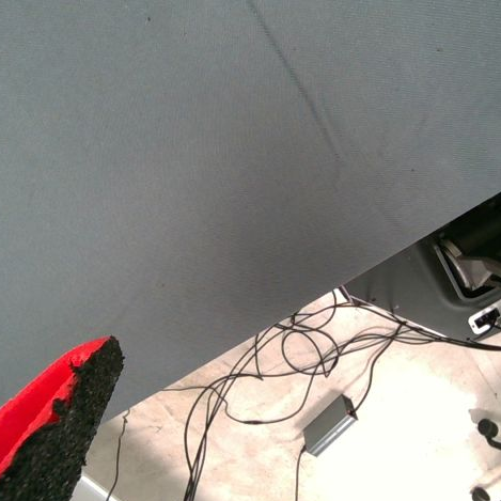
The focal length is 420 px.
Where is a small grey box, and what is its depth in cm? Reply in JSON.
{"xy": [335, 419], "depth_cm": 141.1}
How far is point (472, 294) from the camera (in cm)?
93.7
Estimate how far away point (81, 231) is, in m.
0.229
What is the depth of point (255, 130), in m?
0.218
